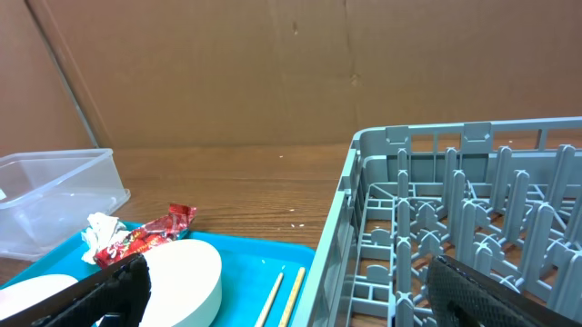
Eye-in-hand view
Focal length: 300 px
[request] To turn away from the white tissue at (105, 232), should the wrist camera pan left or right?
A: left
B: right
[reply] B
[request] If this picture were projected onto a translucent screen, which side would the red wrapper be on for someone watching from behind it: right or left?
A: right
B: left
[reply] A
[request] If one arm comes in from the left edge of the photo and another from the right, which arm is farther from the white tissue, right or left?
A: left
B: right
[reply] B
